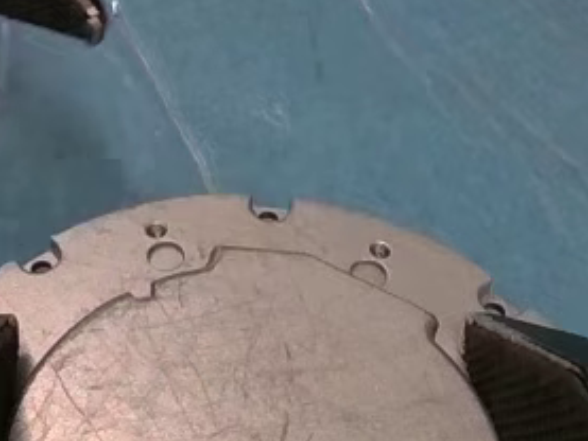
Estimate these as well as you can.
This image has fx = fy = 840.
(1) Is the spot at <117, 181> less than 30 cm from the camera? (Y/N)
Solution: Y
(2) How much more distant than the spot at <113, 367> is the spot at <584, 289>?
Solution: 6.7 cm
(3) How far is the spot at <122, 350> from me, looking through this camera?
Solution: 9.3 cm
(4) How far does the camera sit from the spot at <202, 164>?
Solution: 16.8 cm
(5) Please compute the straight-line distance between the spot at <202, 164> and the spot at <122, 350>.
Solution: 7.9 cm
(6) Depth of the spot at <126, 41> from the viewer?
Solution: 18.8 cm
